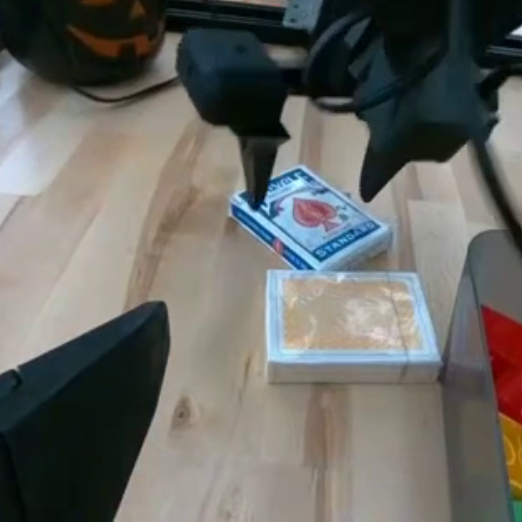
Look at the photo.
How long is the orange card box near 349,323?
3.6 inches

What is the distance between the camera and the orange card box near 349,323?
11.7 inches

